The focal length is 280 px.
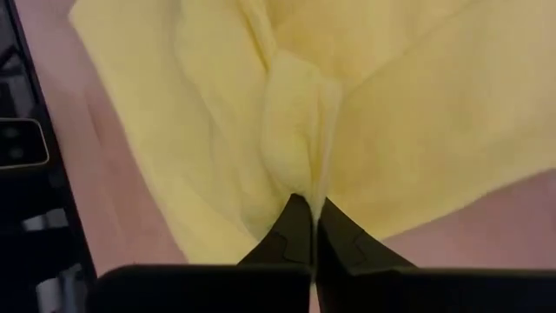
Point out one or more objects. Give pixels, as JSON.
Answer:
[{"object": "T-shirt", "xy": [299, 165]}]

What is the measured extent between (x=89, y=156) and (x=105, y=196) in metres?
0.038

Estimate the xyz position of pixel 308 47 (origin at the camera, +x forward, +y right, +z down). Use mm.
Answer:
(159, 17, -63)

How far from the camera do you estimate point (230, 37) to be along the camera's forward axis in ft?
0.583

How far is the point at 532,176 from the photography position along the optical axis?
0.417 ft

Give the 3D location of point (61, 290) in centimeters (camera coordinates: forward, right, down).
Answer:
(26.9, -21.0, 12.8)

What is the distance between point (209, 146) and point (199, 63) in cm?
5.7

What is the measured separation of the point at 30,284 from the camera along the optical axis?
10.53 inches

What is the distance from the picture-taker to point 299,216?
3.27 inches

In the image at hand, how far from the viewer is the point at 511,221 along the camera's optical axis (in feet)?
0.433

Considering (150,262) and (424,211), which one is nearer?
(424,211)

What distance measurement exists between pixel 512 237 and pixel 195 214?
186mm

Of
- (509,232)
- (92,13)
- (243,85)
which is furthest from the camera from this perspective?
(92,13)

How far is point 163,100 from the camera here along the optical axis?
0.685 ft

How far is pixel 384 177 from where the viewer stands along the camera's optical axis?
14.9 centimetres

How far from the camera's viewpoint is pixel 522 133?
12.5 centimetres

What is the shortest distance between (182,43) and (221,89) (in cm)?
4.6
